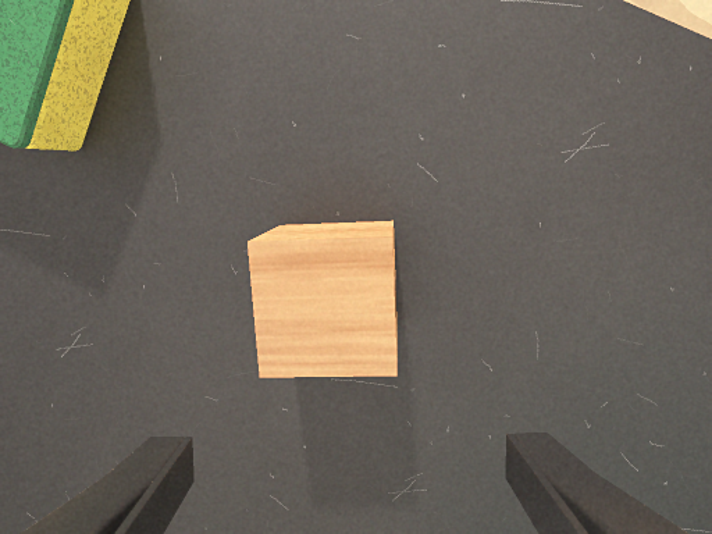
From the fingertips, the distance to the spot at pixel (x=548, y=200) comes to one hundred thirty-eight millimetres.
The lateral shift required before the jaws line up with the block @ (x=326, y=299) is eight millimetres left.
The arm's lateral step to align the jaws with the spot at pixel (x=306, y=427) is nineteen millimetres left.
